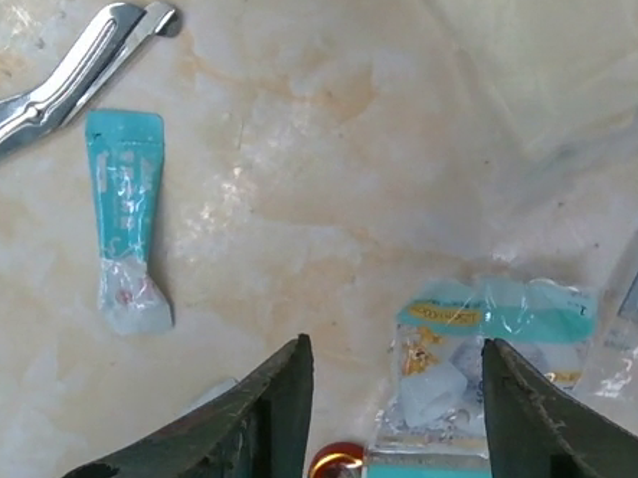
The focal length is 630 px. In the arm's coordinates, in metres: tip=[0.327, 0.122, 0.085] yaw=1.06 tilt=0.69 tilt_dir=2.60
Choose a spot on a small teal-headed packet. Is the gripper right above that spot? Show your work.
Small teal-headed packet: pixel (123, 133)
Where the gripper would land: (395, 291)
Gap right in the image ≈ -0.088 m
Gap up in the image ≈ 0.054 m
Image right, in the arm's axes = (cos(yaw), sin(yaw)) = (cos(1.06), sin(1.06)) = (0.489, 0.872)
Image up, in the arm's axes = (-sin(yaw), cos(yaw)) = (-0.872, 0.489)
Move = gap right × image right + gap up × image up = -0.088 × (0.489, 0.872) + 0.054 × (-0.872, 0.489) = (-0.090, -0.050) m
New position = tip + move = (0.327, 0.122) + (-0.090, -0.050) = (0.237, 0.072) m
Length of the move = √((-0.090)² + (-0.050)²) = 0.103 m
Lined up (within 0.02 m)? 0.103 ≥ 0.02, so no
